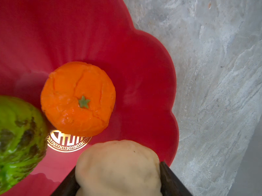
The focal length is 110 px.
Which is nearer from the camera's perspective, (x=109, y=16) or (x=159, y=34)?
(x=109, y=16)

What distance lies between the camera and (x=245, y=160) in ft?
1.111

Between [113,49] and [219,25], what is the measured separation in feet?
0.745

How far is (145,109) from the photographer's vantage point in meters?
0.147

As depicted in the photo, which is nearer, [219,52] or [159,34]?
[159,34]

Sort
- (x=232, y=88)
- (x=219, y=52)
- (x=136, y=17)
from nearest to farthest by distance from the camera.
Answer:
(x=136, y=17)
(x=219, y=52)
(x=232, y=88)

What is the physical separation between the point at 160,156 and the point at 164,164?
63mm

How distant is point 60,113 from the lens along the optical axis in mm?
81

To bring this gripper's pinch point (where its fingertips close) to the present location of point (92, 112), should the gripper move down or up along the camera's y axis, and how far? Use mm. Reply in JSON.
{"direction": "up", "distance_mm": 43}

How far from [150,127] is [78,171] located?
103 millimetres

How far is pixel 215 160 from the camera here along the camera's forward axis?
11.10 inches

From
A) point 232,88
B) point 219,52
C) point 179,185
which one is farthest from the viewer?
point 232,88

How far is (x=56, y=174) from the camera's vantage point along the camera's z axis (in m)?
0.129

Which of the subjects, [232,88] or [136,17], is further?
[232,88]

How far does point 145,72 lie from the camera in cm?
13.1

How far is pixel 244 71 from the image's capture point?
0.280 m

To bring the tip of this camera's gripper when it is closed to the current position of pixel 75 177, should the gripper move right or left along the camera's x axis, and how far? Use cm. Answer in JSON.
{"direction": "left", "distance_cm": 2.7}

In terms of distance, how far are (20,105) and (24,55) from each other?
0.046 m

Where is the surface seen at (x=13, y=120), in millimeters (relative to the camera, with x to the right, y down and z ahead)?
(-85, 15, 72)

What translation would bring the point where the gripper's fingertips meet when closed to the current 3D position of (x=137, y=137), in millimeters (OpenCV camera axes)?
(15, -3, 60)

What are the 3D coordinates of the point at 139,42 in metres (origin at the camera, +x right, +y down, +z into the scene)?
(0.008, -0.050, 0.111)

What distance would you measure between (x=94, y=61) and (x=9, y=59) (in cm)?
7.4

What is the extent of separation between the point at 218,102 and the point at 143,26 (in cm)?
22.3

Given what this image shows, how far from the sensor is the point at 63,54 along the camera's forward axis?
0.111 metres

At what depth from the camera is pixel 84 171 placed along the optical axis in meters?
0.063

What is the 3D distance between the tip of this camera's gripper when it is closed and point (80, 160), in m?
0.040

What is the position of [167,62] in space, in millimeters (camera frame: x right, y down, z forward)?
(38, -34, 120)
